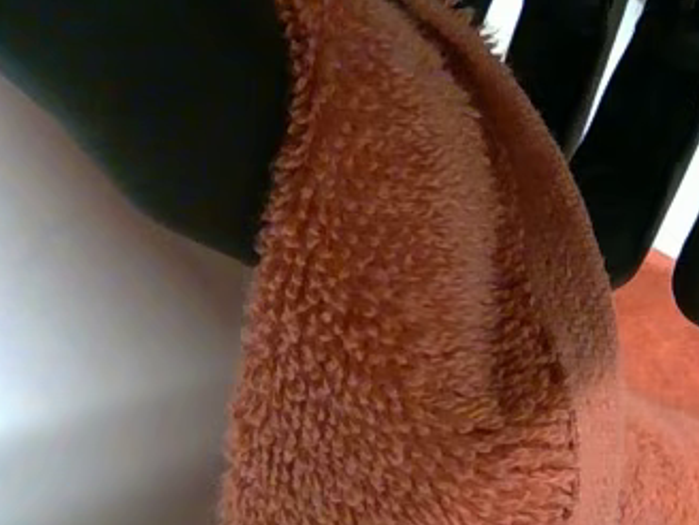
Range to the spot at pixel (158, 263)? 26.4 centimeters
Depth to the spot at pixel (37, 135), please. 27.2 centimeters
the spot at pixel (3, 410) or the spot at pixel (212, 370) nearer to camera the spot at pixel (3, 410)
